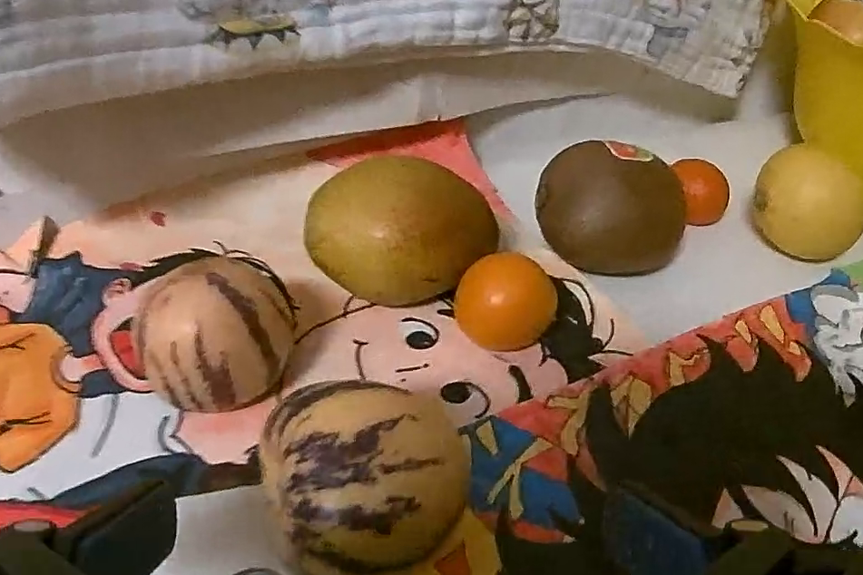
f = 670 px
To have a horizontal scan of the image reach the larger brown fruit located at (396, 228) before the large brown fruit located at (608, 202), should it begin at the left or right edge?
left
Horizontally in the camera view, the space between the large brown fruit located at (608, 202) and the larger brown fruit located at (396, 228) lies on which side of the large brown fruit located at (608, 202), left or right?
left
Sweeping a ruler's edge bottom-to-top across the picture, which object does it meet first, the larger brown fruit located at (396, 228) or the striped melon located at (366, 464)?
the striped melon
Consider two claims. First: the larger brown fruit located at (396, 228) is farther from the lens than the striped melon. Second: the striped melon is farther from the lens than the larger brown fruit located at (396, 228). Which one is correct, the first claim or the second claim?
the first claim
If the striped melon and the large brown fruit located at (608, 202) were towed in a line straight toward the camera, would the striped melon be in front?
yes
